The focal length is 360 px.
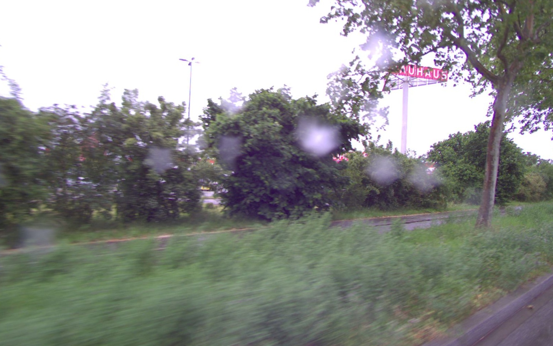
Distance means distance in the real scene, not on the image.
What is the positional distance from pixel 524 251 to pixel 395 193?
626 inches

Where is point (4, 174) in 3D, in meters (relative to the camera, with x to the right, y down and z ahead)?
(-5.38, 0.03, 6.88)

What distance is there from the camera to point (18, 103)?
7.84 meters

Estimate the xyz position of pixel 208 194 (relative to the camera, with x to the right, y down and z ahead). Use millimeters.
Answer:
(-2635, 813, 13701)

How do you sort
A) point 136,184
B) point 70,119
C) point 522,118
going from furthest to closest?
point 522,118 → point 136,184 → point 70,119

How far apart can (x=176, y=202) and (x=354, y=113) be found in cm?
730

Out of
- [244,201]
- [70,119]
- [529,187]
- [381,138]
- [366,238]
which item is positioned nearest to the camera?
[366,238]

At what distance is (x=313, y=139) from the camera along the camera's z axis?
44.7ft

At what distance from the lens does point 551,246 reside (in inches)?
256

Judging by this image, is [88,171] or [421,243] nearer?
[421,243]

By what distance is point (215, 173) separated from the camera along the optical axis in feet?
35.7

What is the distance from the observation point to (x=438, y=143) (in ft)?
106

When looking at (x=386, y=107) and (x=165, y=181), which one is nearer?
(x=165, y=181)

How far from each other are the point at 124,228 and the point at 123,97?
12.1 ft

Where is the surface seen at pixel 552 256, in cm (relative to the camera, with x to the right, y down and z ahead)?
(510, 149, 686)

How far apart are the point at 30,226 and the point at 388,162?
51.9 ft

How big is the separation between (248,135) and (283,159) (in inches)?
70.4

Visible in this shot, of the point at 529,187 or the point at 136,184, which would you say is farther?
the point at 529,187

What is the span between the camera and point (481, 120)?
30.5 meters

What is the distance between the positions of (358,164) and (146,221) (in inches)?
506

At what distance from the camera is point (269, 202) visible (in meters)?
13.0

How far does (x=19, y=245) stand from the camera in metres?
7.45

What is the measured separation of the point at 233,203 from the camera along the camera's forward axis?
14.2 meters
